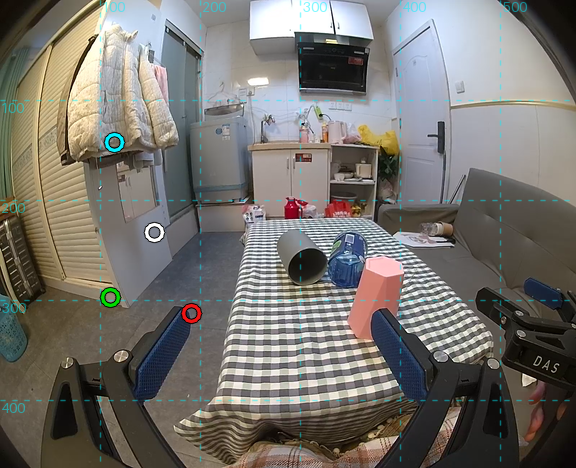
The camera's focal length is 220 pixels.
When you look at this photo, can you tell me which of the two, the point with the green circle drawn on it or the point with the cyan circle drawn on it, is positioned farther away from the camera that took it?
the point with the green circle drawn on it
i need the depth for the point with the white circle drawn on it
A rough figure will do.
1356 millimetres
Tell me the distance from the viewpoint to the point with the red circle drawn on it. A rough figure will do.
1063 millimetres
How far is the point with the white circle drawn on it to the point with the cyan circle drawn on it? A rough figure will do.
767 millimetres
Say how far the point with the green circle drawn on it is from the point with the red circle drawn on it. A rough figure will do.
576 millimetres
